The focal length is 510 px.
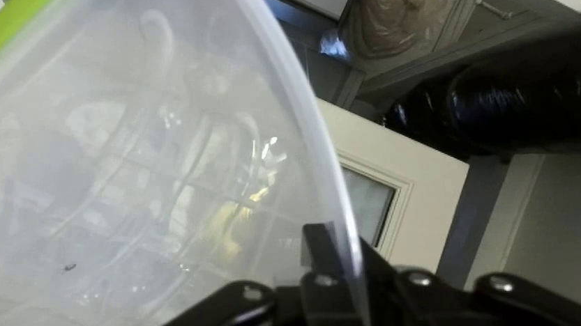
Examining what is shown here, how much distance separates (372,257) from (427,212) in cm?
129.8

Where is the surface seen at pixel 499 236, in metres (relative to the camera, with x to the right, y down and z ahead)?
(0.750, 0.269, 1.913)

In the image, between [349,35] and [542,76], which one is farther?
[349,35]

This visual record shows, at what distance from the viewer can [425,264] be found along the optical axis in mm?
1386

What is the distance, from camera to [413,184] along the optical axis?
4.545 feet

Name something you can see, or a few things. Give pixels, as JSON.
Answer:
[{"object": "translucent plastic dustpan", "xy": [107, 185]}]

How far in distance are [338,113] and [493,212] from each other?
928 millimetres

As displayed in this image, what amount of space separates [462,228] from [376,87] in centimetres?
99.1

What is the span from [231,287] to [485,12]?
2418 mm

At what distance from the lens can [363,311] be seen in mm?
132

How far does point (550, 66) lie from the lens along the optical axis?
1.459 m

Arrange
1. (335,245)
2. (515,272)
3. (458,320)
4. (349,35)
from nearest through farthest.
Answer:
1. (458,320)
2. (335,245)
3. (515,272)
4. (349,35)

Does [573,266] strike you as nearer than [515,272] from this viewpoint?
Yes

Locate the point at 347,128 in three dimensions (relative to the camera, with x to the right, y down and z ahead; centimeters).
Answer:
(14.4, -8.8, 134.4)

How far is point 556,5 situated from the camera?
143.2 centimetres

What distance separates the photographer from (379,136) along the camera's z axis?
1.366m

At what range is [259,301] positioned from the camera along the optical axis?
4.50 inches

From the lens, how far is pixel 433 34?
2.310 meters
